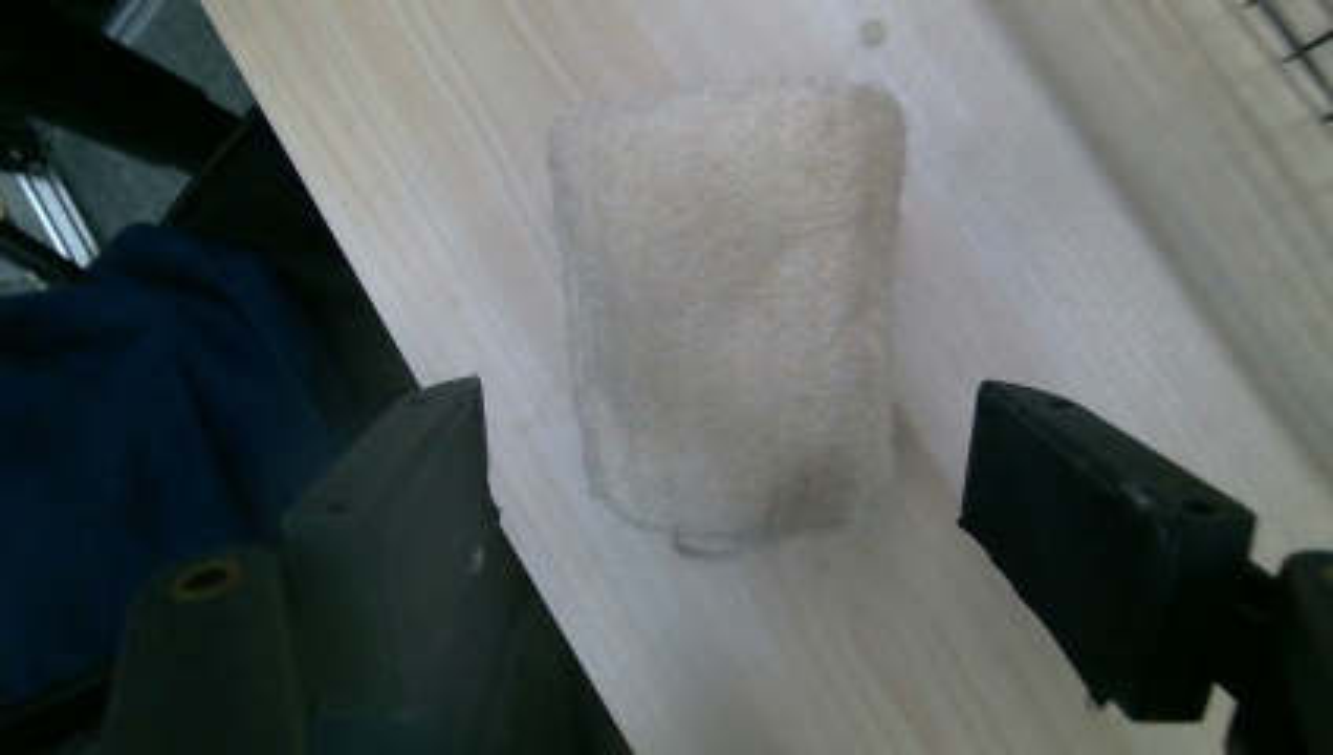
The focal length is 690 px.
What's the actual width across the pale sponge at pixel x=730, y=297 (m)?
0.057 metres
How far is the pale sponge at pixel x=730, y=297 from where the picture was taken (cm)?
11.1 centimetres
